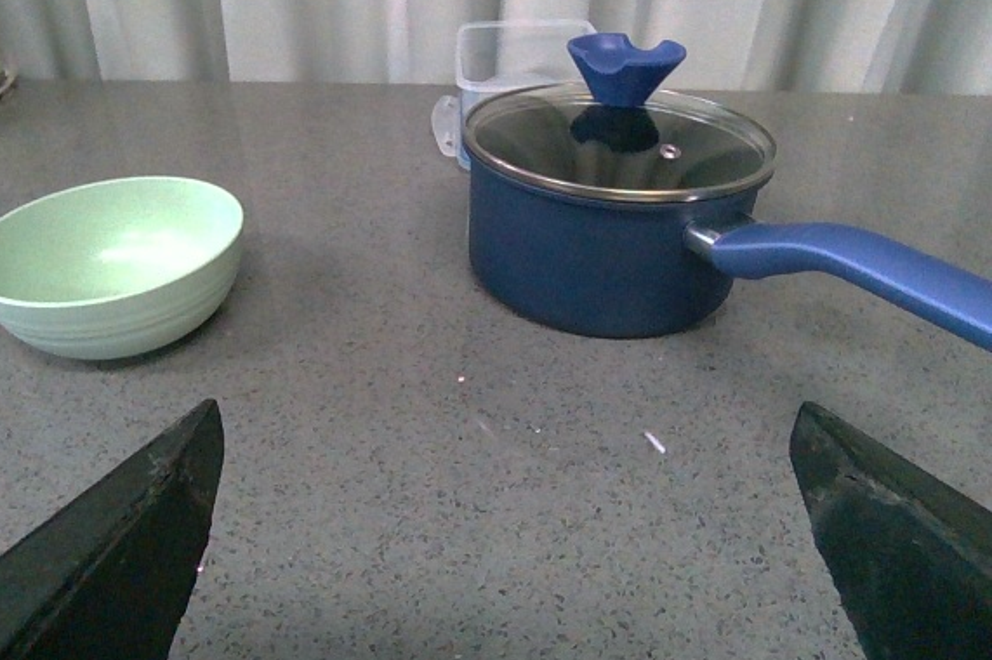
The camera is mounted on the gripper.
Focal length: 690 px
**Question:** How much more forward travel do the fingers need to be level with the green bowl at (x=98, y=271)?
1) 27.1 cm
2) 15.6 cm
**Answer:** 1) 27.1 cm

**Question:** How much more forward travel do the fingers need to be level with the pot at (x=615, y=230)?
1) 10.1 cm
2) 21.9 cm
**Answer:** 2) 21.9 cm

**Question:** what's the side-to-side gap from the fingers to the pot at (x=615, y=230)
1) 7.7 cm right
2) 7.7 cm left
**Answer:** 1) 7.7 cm right

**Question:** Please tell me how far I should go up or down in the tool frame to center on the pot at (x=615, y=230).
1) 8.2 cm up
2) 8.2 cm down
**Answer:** 2) 8.2 cm down

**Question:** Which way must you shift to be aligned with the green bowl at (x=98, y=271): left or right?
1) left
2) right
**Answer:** 1) left

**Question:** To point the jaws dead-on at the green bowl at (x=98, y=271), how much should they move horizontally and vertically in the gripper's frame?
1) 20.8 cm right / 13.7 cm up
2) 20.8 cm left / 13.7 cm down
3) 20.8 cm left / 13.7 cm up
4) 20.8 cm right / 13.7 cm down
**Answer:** 2) 20.8 cm left / 13.7 cm down

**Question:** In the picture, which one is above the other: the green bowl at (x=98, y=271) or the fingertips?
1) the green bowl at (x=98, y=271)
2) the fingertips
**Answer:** 1) the green bowl at (x=98, y=271)

